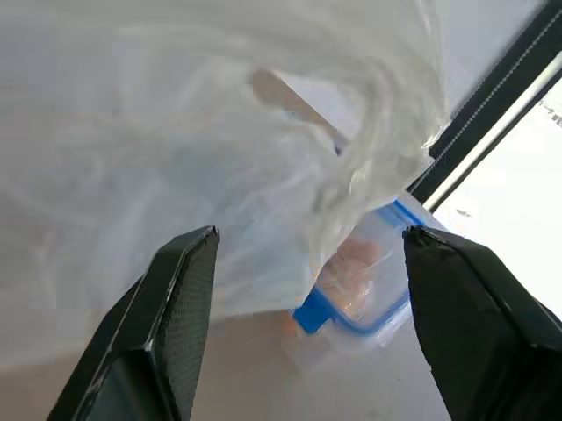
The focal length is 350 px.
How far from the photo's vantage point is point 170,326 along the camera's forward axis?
2.47 inches

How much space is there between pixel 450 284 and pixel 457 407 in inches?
0.96

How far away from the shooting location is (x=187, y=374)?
0.071 m

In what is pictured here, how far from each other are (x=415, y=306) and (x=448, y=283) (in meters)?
0.019

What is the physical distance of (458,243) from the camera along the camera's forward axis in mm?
77

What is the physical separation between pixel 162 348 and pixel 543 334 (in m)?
0.064

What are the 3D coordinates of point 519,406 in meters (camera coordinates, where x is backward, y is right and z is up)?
(-0.059, 0.041, -0.034)

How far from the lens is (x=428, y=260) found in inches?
3.29

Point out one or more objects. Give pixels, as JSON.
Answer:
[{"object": "blue lid", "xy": [369, 281]}]

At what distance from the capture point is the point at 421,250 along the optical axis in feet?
0.288

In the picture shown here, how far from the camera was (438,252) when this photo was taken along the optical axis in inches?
3.12

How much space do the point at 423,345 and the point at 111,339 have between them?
7.0cm

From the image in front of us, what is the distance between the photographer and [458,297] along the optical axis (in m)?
0.070

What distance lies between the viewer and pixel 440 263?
0.078 meters

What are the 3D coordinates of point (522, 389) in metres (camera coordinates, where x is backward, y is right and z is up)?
(-0.058, 0.041, -0.030)
